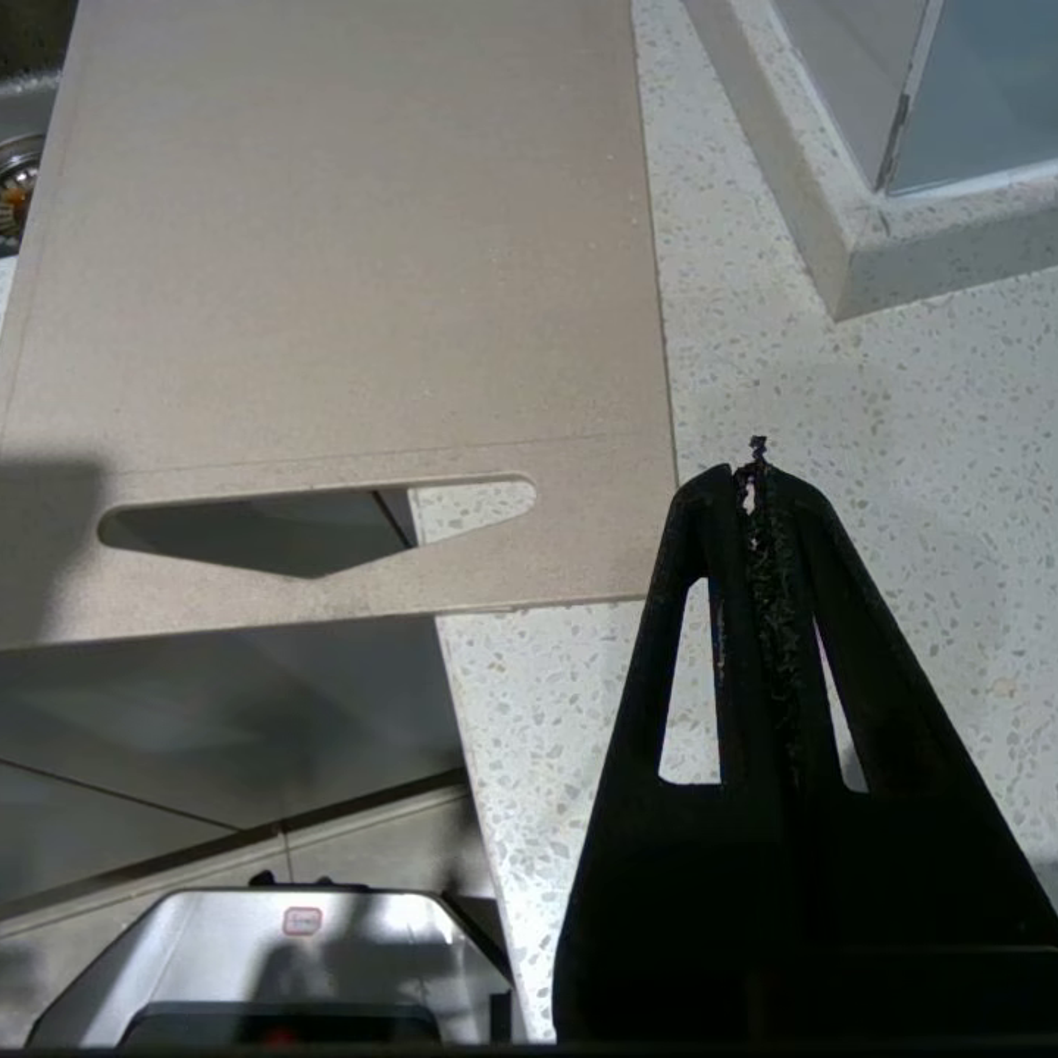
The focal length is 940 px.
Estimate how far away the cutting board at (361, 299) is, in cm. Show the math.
Actual span ~ 24.9 cm
Endpoints: (3, 328), (654, 277)
Apparent span = sqrt((654 - 3)**2 + (328 - 277)**2) = 653 px
Depth = focal length * actual span / apparent span = 940 * 24.9 / 653 = 35.8 cm
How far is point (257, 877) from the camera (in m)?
1.072
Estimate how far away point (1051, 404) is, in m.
0.339
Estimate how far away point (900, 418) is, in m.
0.336
